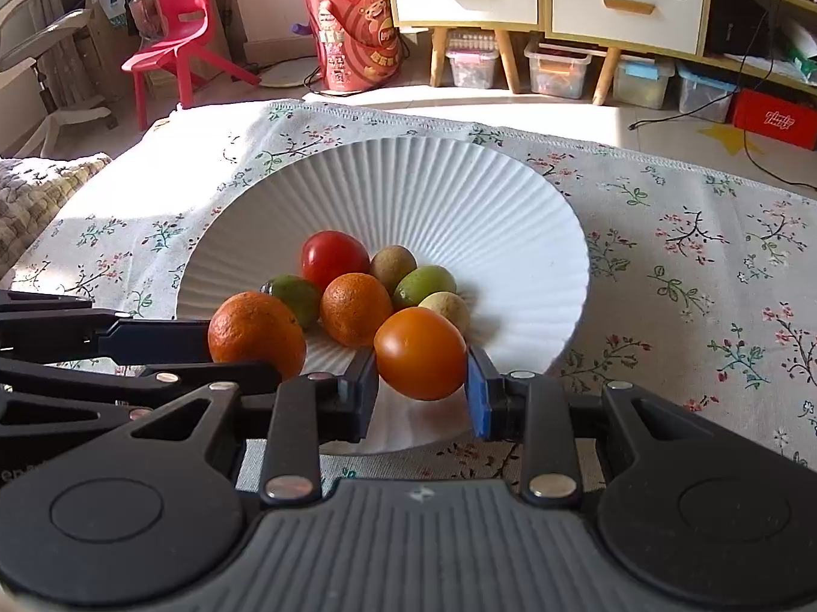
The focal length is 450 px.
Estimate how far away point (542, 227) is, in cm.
22.8
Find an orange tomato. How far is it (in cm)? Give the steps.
Pixel: (421, 353)
Edges: (420, 307), (420, 400)
Apparent size = 400 - 307 = 93 px
True size ~ 3.0 cm
Distance from the camera = focal length * true size / apparent size = 450 * 3.0 / 93 = 14.5 cm
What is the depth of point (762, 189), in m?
0.293
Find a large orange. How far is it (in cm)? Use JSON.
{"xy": [257, 335], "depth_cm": 15.3}
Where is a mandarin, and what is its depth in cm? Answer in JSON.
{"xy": [356, 309], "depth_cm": 20.0}
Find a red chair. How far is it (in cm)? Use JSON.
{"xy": [178, 26], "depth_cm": 123.1}
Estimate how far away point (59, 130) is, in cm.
143.7
